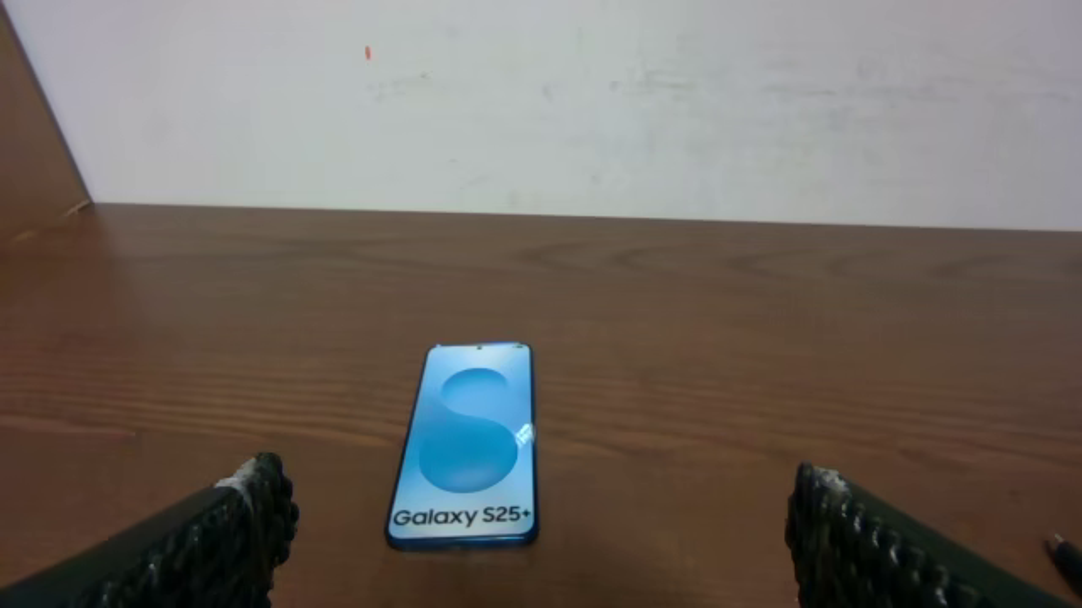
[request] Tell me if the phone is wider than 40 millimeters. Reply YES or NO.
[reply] YES
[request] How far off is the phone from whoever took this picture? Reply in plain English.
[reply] That's 281 millimeters.
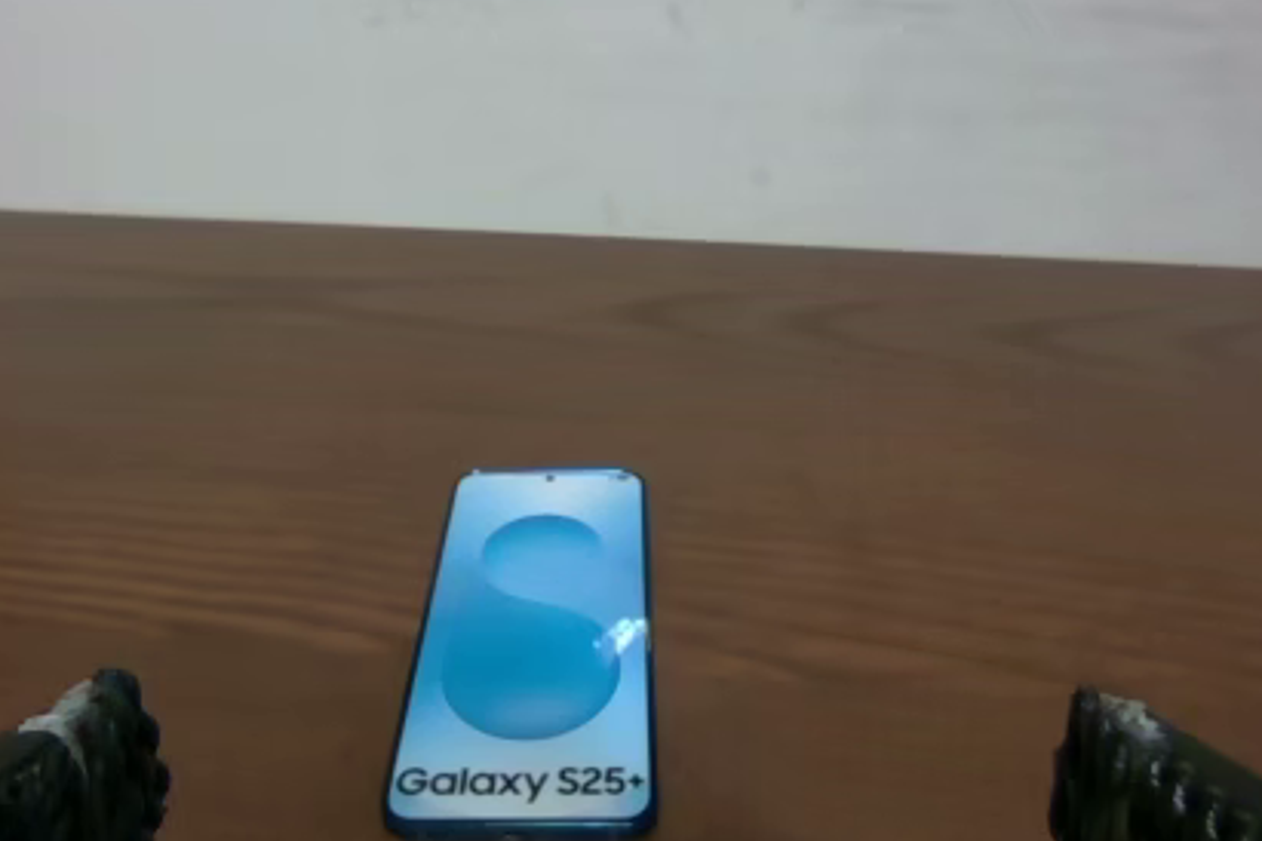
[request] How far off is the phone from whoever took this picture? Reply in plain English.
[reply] That's 281 millimeters.
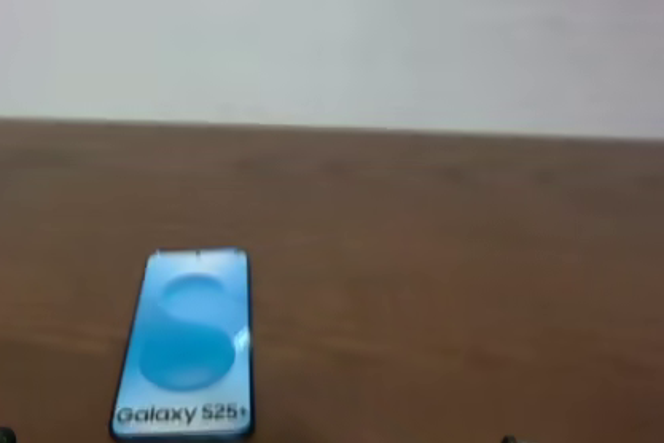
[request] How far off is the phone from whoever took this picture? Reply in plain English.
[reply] That's 278 millimeters.
